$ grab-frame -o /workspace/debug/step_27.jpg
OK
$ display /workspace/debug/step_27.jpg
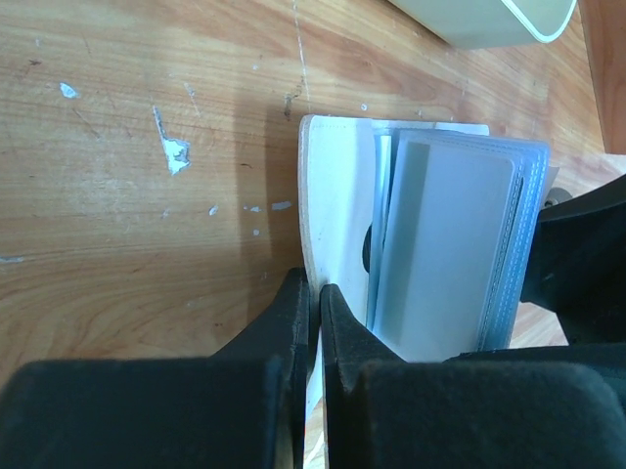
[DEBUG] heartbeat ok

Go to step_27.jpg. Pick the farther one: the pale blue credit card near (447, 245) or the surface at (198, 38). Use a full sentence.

Between the pale blue credit card near (447, 245) and the surface at (198, 38), the one lying at greater depth is the pale blue credit card near (447, 245).

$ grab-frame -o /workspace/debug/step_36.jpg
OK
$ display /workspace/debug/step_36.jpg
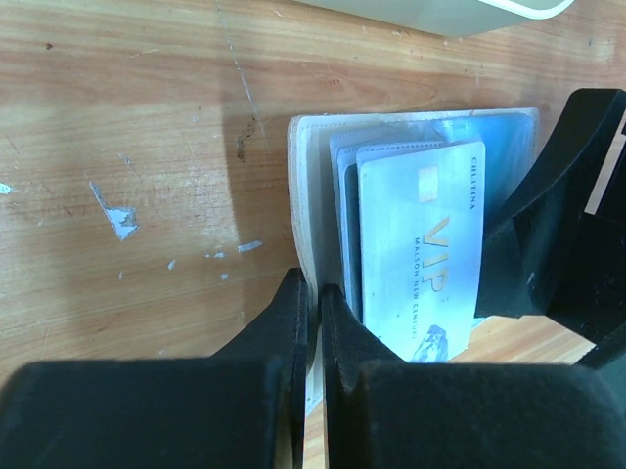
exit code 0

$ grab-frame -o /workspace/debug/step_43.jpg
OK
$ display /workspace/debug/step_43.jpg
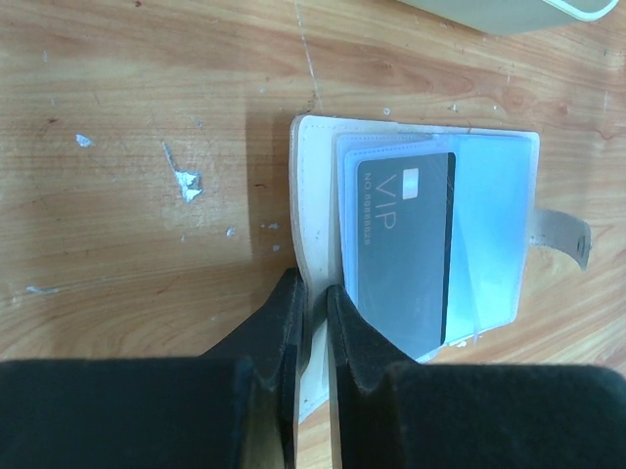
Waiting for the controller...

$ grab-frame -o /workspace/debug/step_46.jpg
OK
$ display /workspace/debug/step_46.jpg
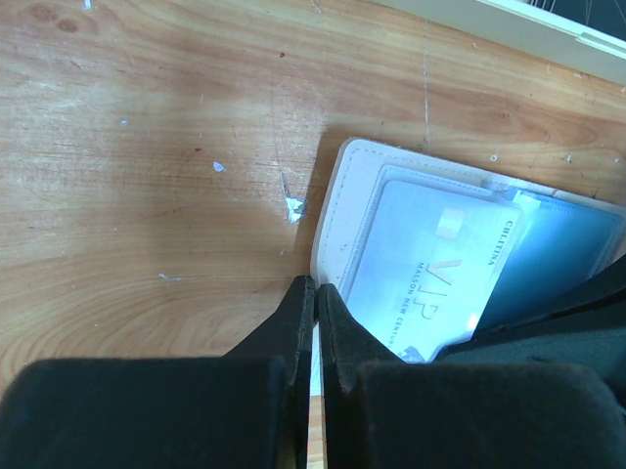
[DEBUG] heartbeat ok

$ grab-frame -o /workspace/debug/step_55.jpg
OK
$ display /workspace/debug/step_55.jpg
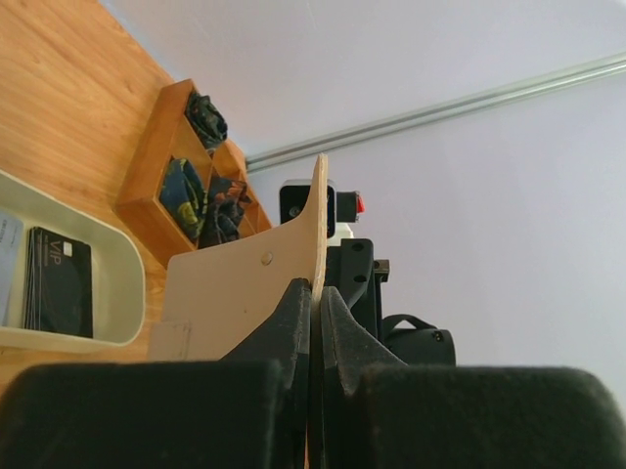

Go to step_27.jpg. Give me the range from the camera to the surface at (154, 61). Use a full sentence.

The range from the camera to the surface at (154, 61) is 10.8 centimetres.

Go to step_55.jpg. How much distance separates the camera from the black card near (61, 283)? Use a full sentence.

In camera coordinates, the black card near (61, 283) has a depth of 33.7 centimetres.

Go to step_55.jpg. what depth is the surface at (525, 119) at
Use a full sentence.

From the lens, the surface at (525, 119) is about 88.6 centimetres away.

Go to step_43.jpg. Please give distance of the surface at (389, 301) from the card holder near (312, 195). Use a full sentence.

The segment joining the surface at (389, 301) and the card holder near (312, 195) has a length of 5.7 centimetres.

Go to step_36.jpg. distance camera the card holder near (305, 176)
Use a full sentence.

In camera coordinates, the card holder near (305, 176) has a depth of 12.4 centimetres.

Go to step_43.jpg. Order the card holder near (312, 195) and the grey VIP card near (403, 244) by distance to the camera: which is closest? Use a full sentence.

Of the two, the card holder near (312, 195) and the grey VIP card near (403, 244), the one nearest the camera is the card holder.

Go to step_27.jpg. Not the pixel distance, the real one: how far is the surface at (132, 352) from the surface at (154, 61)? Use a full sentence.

Measured point to point, the surface at (132, 352) and the surface at (154, 61) are 7.8 centimetres apart.

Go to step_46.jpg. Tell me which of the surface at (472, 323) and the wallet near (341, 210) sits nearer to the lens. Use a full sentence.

Between the surface at (472, 323) and the wallet near (341, 210), the lens is nearest to the wallet near (341, 210).

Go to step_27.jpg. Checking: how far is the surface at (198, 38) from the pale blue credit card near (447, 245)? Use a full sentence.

Measured in 3D, the distance from the surface at (198, 38) to the pale blue credit card near (447, 245) is 10.4 centimetres.

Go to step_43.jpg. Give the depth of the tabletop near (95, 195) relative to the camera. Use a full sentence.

Looking through the camera, the tabletop near (95, 195) is about 11.2 centimetres away.

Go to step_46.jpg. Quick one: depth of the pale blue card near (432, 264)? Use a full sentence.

The camera sees the pale blue card near (432, 264) at a depth of 15.5 centimetres.

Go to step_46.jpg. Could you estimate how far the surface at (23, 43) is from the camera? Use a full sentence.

Looking through the camera, the surface at (23, 43) is about 10.4 centimetres away.

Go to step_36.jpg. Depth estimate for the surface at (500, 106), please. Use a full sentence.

Relative to the camera, the surface at (500, 106) sits at a depth of 20.2 centimetres.

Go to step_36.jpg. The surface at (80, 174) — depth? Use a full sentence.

From the lens, the surface at (80, 174) is about 11.6 centimetres away.

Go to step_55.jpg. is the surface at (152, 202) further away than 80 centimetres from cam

no

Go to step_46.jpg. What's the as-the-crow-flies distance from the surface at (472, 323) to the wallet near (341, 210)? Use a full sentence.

The surface at (472, 323) and the wallet near (341, 210) sit about 7.6 centimetres from each other.

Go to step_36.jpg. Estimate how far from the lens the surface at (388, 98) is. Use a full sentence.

The range from the camera to the surface at (388, 98) is 16.6 centimetres.

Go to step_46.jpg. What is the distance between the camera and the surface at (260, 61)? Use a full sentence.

From the lens, the surface at (260, 61) is about 12.2 centimetres away.

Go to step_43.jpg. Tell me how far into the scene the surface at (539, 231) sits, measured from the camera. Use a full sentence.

The depth of the surface at (539, 231) is 22.2 centimetres.

